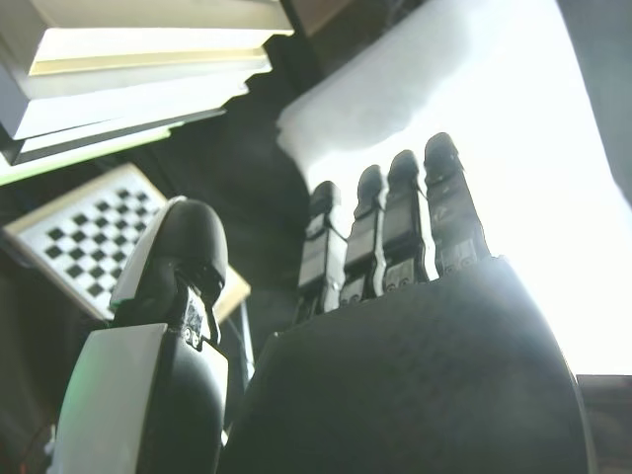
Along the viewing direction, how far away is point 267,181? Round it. 105 cm
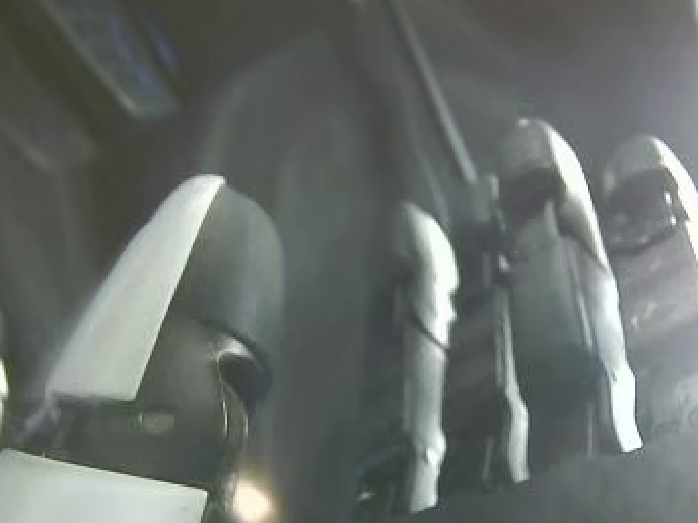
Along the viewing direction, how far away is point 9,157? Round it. 97 cm
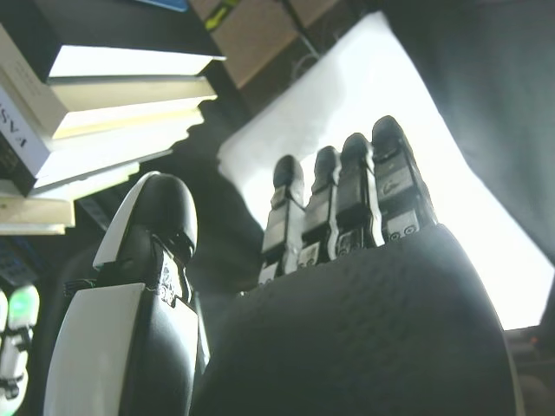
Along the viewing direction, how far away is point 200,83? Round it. 30 cm
